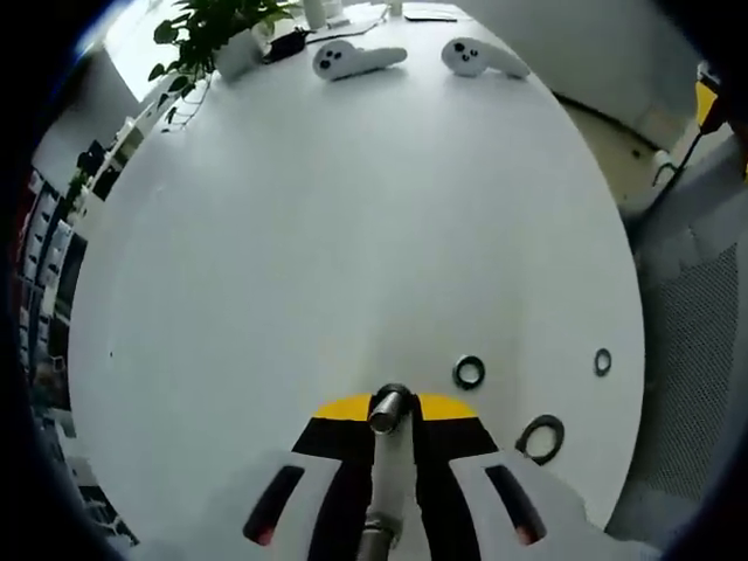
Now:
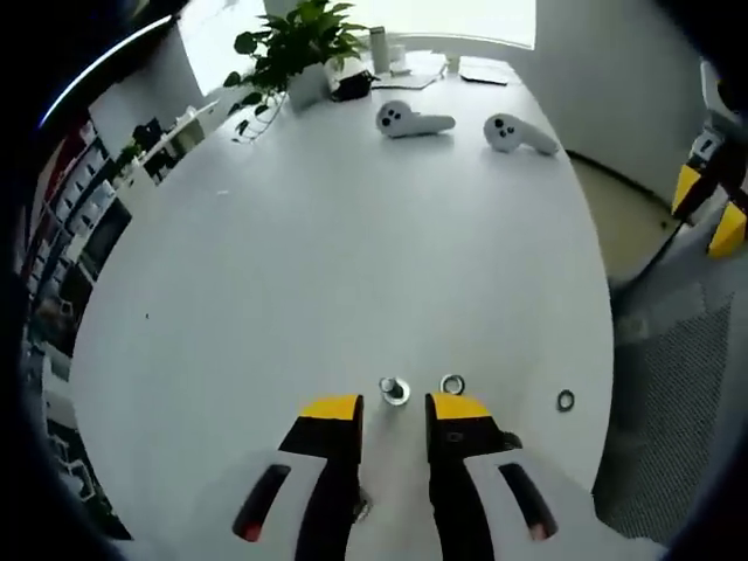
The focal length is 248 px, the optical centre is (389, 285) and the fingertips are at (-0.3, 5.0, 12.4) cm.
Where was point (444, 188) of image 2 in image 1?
[406, 122]
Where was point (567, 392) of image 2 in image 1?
[604, 351]
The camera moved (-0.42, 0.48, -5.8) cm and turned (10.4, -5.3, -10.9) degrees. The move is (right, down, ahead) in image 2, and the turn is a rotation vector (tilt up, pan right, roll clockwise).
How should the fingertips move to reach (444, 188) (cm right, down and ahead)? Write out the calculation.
In image 1: (406, 122)
Lens distortion: too large to triangulate
Depth by eye: about 28.6 cm
Right of the camera: about 6.8 cm
Down from the camera: about -12.0 cm
Offset = (right, down, depth) - fingertips = (6.8, -12.0, 28.6) - (-0.3, 5.0, 12.4) = (7.1, -17.0, 16.2) cm
If I closed now, would that point be between the fingertips? no
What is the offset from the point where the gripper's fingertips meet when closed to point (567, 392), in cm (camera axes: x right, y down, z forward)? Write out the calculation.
In image 1: (604, 351)
Lens distortion: too large to triangulate
Depth by eye: about 15.5 cm
Right of the camera: about 15.1 cm
Down from the camera: about 9.0 cm
Offset = (right, down, depth) - fingertips = (15.1, 9.0, 15.5) - (-0.3, 5.0, 12.4) = (15.4, 4.0, 3.1) cm
If I closed now, would that point be between the fingertips? no
